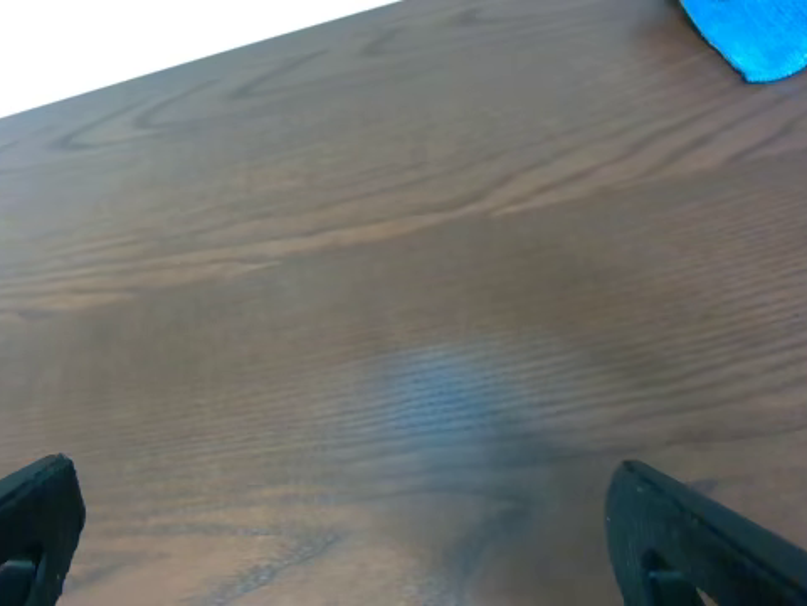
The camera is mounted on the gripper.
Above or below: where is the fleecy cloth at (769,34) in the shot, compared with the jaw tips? Above
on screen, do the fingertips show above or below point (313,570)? Above
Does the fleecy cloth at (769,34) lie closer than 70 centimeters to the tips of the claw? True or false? True
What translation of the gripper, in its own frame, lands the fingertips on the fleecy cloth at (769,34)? 28.5 centimeters right, then 8.3 centimeters up, then 32.9 centimeters forward
